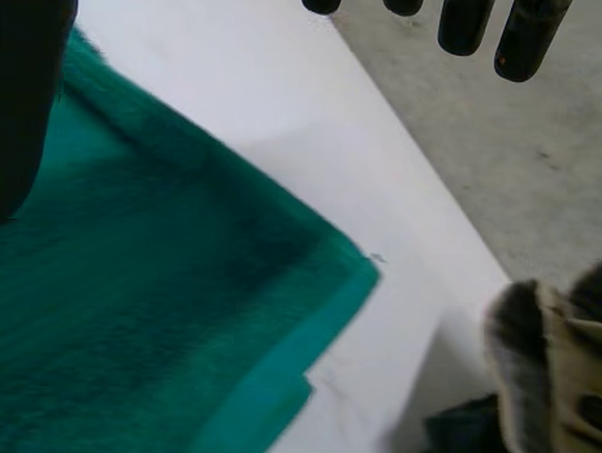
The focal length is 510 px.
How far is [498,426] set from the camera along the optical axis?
8.18 inches

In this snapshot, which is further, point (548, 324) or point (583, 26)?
point (583, 26)

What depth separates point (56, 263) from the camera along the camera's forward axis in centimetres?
18.3

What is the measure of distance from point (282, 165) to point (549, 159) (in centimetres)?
34.8

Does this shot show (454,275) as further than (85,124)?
Yes

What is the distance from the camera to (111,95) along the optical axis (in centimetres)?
22.9

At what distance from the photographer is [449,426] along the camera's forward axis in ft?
0.72

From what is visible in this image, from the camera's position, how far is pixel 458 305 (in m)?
0.44

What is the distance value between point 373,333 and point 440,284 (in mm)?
138

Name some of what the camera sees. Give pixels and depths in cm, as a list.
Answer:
- dark button (601, 413): 21.0 cm

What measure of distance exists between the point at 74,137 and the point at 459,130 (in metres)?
0.46

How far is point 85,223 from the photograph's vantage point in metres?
0.20

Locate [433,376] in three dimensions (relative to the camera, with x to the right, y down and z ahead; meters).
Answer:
(0.088, 0.099, 0.346)

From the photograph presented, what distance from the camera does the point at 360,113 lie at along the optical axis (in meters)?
0.51

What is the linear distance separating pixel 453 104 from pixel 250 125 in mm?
323

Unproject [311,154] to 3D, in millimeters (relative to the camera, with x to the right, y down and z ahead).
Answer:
(8, -54, 378)

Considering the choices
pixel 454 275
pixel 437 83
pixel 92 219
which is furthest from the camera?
pixel 437 83

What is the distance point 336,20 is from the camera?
600mm
